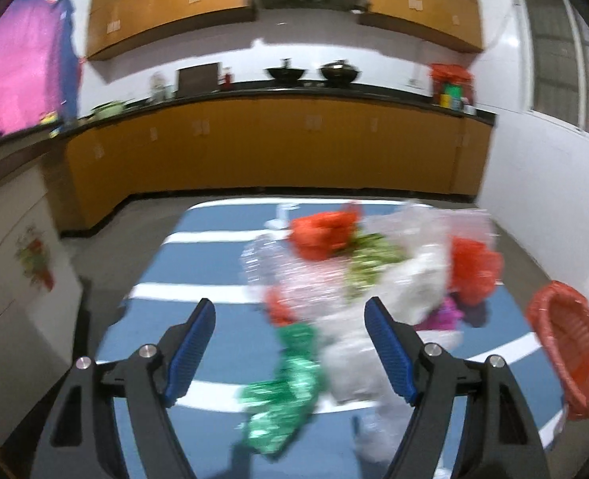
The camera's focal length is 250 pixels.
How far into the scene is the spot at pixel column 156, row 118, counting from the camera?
4.5 feet or so.

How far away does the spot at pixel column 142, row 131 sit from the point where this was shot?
Estimated at 4.6 feet.

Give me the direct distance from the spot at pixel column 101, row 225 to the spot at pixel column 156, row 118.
roughly 2.9 feet

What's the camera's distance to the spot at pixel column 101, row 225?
Looks like 4.6 feet.

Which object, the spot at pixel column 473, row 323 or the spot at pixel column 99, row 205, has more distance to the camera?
The spot at pixel column 99, row 205 is more distant.

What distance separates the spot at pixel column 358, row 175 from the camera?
Looks like 5.4 feet.

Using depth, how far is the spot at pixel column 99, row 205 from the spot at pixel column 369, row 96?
The distance is about 6.5 feet.

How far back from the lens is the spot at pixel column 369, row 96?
Close to 4.4 feet.

